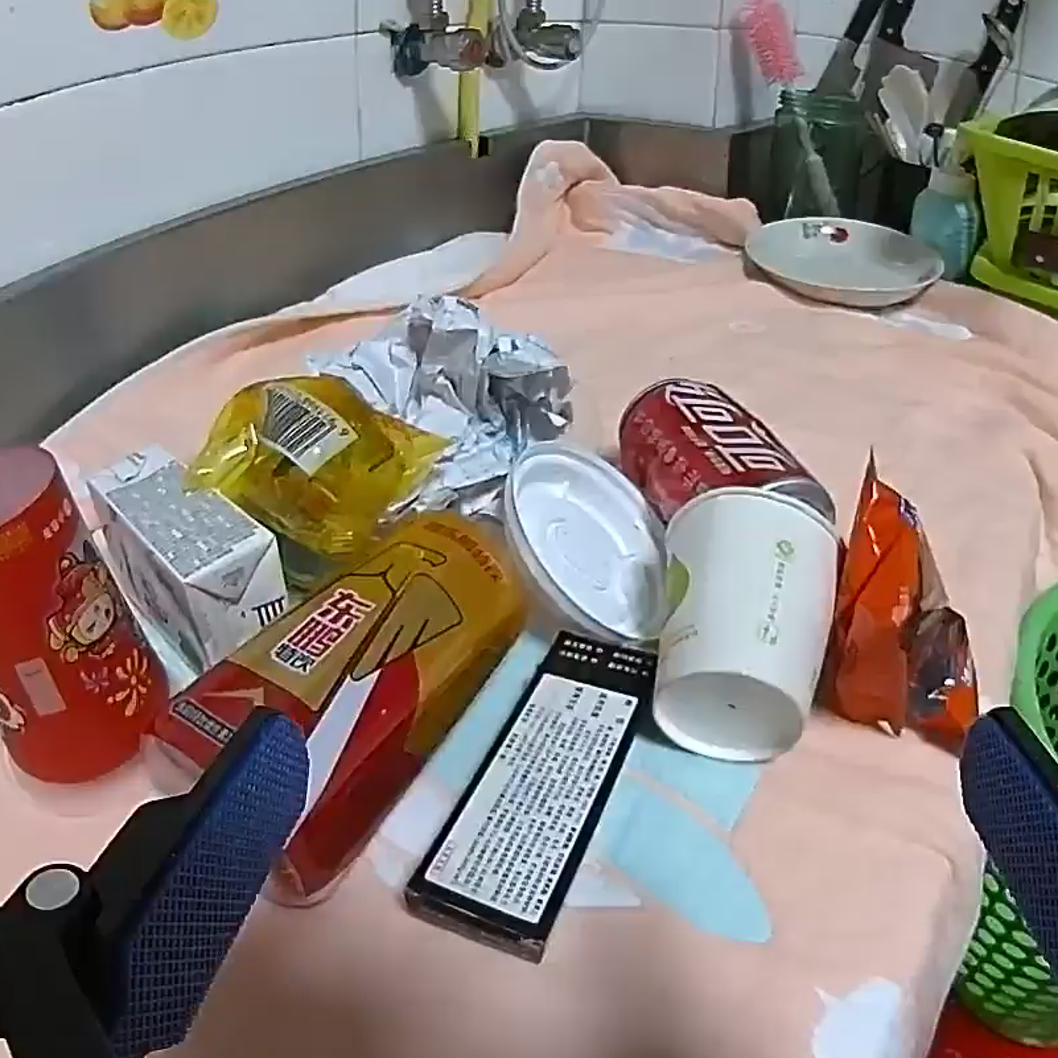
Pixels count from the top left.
If the wrist camera were aimed at the white paper cup @ x=748, y=558, which way should it pan to aim at the white lid @ x=587, y=540, right or left?
Answer:
left
Would a robot that believes the white paper cup @ x=748, y=558 is further left than the white lid @ x=587, y=540 in this view be mistaken?
Answer:
yes
